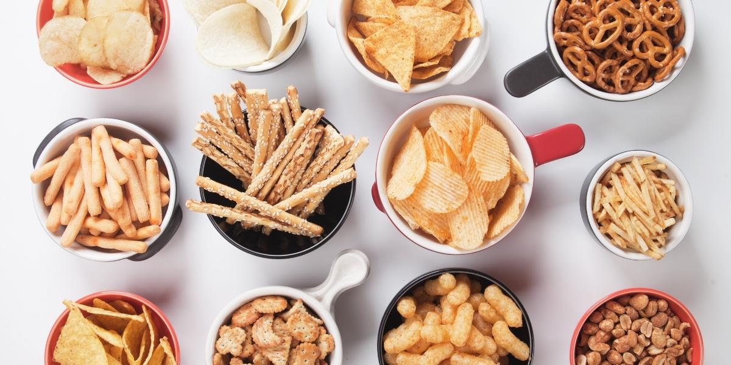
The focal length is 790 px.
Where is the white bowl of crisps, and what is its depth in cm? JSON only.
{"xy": [462, 172], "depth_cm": 68.4}
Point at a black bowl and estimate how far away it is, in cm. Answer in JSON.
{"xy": [276, 238], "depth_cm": 74.6}
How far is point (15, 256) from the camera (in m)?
0.80
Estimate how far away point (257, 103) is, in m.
0.68
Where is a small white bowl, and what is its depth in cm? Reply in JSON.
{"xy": [124, 134], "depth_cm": 74.5}
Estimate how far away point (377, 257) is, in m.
0.77
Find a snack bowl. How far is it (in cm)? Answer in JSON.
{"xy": [516, 142], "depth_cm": 68.8}
